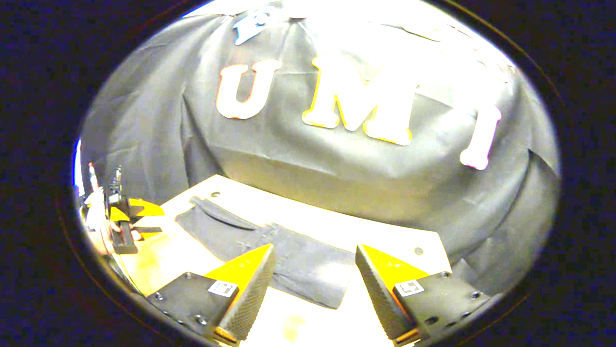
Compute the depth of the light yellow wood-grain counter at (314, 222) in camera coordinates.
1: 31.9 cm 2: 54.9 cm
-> 2
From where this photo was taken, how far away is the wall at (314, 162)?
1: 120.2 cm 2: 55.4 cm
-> 2
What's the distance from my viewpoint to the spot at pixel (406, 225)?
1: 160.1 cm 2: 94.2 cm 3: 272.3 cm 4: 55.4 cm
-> 4
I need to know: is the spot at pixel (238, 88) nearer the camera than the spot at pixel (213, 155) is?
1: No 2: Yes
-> 2
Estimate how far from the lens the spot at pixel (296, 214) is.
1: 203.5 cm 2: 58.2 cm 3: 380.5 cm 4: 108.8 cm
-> 2
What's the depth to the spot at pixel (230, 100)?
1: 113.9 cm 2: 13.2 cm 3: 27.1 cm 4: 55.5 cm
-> 4
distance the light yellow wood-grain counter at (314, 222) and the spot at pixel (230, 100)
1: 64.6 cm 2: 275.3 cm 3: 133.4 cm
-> 1
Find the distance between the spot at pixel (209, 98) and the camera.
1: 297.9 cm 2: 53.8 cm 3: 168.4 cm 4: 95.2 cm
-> 2
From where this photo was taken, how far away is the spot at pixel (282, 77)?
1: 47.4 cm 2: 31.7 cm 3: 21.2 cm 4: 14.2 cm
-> 1
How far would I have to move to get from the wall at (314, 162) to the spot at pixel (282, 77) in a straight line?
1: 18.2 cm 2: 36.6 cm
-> 2
